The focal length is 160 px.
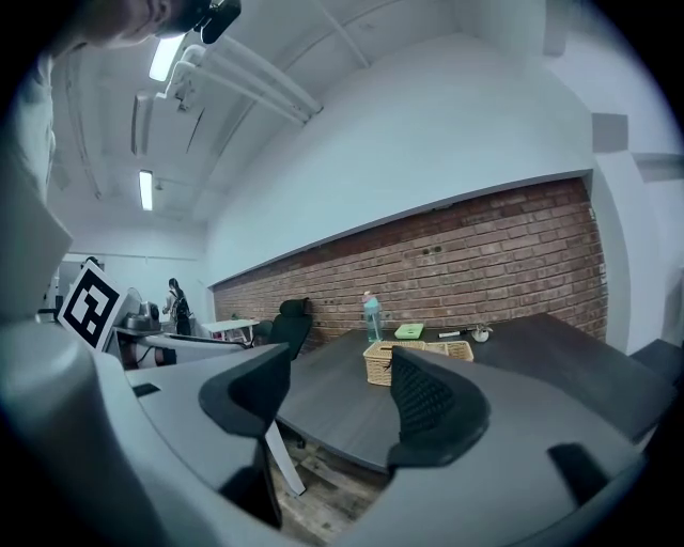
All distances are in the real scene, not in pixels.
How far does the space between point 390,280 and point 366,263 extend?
0.210 m

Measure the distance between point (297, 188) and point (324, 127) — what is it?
631 millimetres

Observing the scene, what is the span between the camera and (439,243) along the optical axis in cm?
83.2

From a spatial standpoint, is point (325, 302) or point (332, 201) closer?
point (332, 201)

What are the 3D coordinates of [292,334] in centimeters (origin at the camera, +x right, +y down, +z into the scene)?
(-37.5, 50.7, 116.3)

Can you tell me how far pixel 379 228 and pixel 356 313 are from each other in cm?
62.0

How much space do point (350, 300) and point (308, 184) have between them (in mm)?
1015

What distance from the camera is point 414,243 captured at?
3.010ft

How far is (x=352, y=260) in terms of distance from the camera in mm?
1167

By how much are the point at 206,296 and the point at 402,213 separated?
4557 millimetres

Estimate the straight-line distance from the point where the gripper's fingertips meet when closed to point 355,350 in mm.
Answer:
725

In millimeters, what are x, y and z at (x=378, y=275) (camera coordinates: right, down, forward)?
(250, 39, 1046)

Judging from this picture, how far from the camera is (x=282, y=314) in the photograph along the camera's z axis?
55.11 inches

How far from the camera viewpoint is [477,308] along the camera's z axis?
70.3 cm

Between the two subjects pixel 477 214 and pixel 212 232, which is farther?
pixel 212 232

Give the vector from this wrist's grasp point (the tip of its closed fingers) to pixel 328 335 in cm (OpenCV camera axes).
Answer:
(-9.5, 49.9, 116.3)

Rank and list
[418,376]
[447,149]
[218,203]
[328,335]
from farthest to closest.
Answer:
[218,203]
[328,335]
[447,149]
[418,376]

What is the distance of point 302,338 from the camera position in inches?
42.52

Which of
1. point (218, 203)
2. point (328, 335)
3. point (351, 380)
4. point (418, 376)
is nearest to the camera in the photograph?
point (418, 376)

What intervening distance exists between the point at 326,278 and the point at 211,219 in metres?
4.013

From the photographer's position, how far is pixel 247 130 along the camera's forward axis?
1.553m

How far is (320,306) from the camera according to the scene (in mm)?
1336

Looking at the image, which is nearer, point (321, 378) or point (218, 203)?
point (321, 378)

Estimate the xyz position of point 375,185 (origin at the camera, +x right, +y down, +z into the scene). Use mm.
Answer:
(214, -518, 918)

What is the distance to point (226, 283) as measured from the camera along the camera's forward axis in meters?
2.803

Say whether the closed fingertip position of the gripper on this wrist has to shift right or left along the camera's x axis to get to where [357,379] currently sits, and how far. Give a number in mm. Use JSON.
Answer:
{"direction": "right", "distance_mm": 63}

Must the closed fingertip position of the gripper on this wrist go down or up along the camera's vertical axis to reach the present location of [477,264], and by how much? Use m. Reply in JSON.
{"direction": "up", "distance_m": 0.078}
